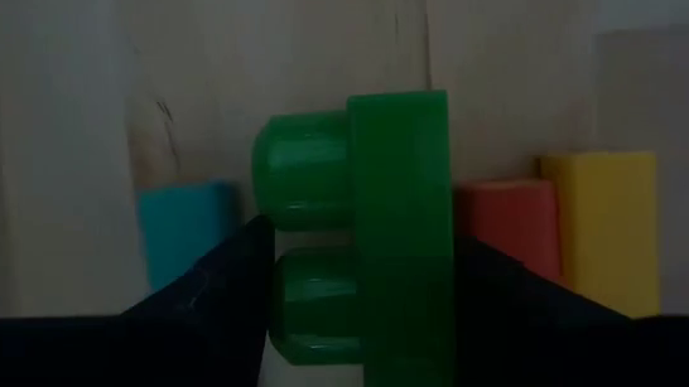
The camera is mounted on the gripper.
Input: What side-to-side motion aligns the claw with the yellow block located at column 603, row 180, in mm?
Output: My estimate is 66 millimeters right.
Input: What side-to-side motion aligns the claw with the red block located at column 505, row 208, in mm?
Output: My estimate is 40 millimeters right.
